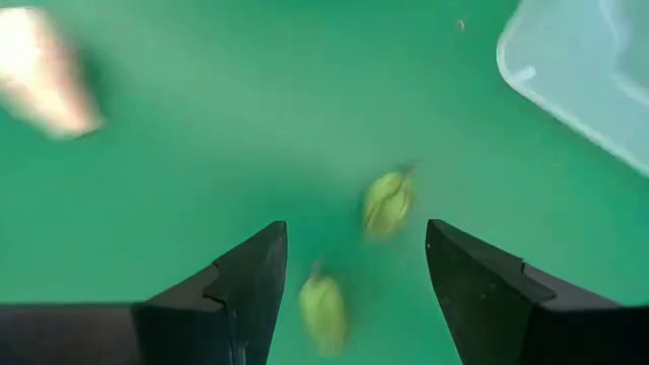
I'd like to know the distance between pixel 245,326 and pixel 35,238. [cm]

19.4 centimetres

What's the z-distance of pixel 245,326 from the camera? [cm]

6.7 centimetres

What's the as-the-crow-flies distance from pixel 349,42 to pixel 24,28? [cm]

16.8 centimetres

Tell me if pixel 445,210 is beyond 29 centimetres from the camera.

No

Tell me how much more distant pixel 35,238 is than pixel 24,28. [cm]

2.8 centimetres

